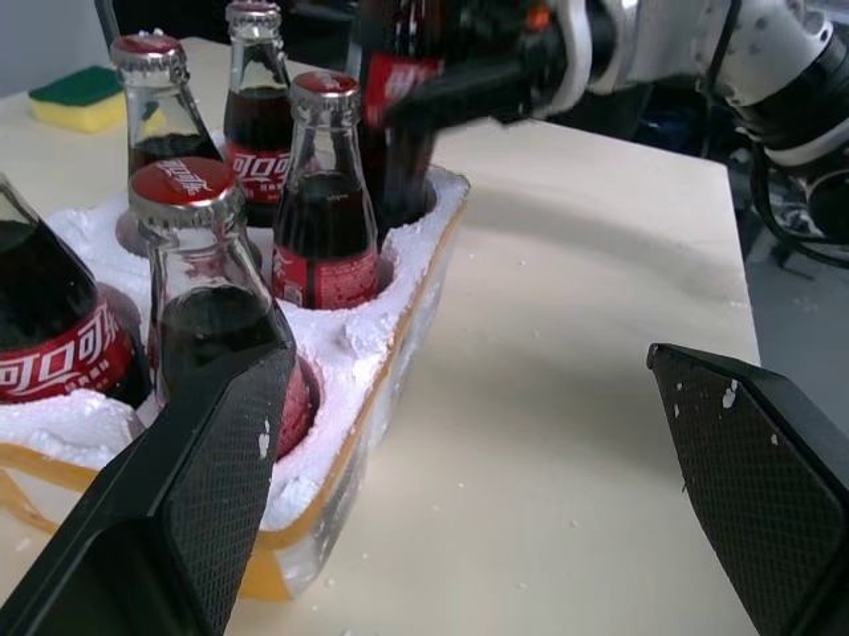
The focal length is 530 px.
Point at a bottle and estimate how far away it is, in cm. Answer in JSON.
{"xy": [325, 232], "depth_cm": 22.5}
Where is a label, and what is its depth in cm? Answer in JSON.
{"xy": [93, 357], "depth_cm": 19.7}
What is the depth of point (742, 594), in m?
0.074
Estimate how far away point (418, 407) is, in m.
0.313
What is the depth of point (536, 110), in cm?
27.0
